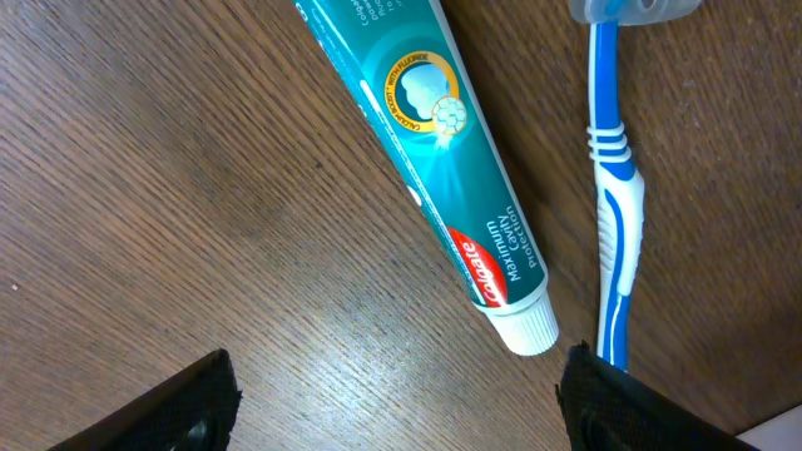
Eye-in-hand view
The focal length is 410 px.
**Question:** What is the distance between the camera and the teal toothpaste tube? Round it.
**Answer:** Roughly 0.08m from the viewpoint.

**Question:** To point the jaws dead-on at the teal toothpaste tube, how much should they move horizontally and vertically in the end effector's frame? Round it.
**Answer:** 0.00m to the left and 0.07m up should do it.

